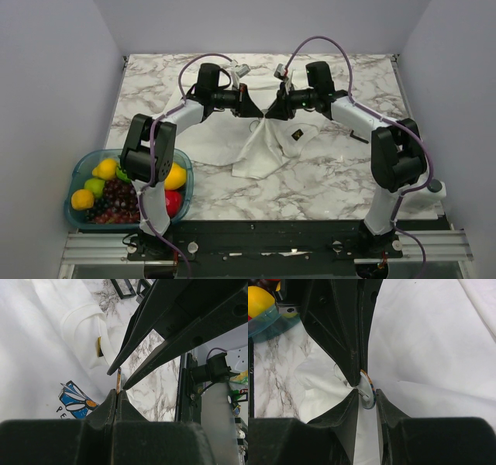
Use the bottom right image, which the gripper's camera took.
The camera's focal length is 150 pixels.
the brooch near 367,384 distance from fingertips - 0.5 inches
